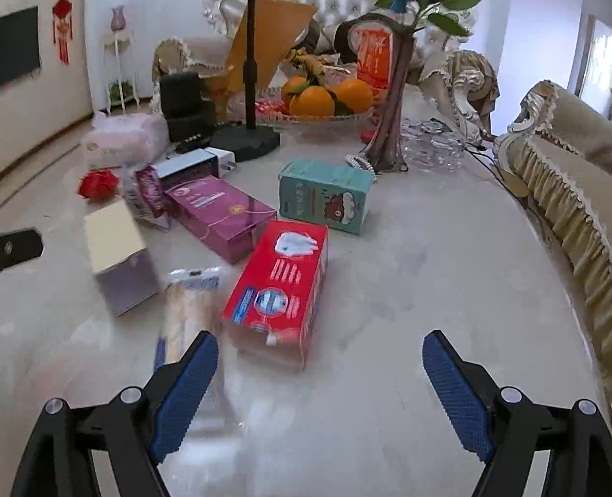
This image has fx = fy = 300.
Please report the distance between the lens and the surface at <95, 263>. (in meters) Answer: Estimated at 0.174 m.
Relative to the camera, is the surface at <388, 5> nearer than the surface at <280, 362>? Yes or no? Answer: no
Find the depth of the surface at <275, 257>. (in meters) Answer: I'd estimate 0.203 m.
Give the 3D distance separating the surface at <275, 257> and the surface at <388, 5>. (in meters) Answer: Approximately 0.358 m.
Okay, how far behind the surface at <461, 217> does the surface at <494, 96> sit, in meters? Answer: That's about 0.701 m.
